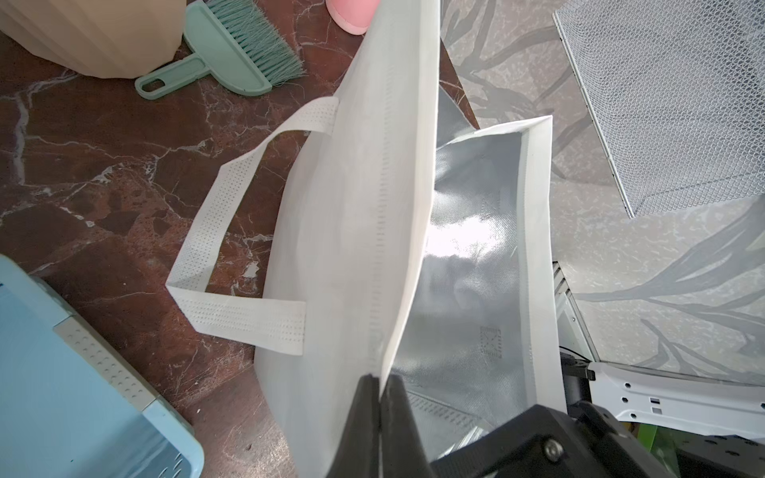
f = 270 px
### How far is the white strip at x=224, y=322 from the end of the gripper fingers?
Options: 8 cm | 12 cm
12 cm

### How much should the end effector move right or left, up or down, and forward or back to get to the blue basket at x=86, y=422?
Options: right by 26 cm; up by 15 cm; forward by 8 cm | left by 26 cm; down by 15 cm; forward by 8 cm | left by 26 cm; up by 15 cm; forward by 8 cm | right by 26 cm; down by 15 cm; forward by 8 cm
left by 26 cm; down by 15 cm; forward by 8 cm

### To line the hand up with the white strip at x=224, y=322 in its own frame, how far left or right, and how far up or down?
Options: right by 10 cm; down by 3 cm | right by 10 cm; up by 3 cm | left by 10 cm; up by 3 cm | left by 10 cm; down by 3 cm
left by 10 cm; down by 3 cm

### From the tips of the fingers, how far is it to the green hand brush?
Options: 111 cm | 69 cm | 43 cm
43 cm

